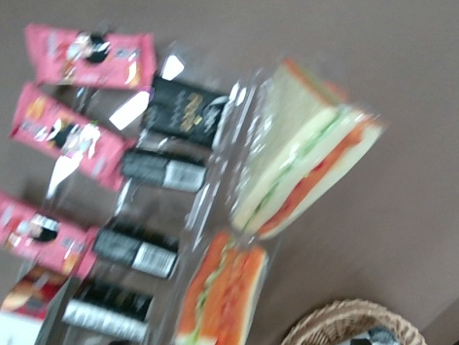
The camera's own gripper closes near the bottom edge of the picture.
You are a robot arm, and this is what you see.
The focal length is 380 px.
Which way is the sandwich seen at (x=221, y=306) from the gripper, left or right?
A: left B: right
Answer: A
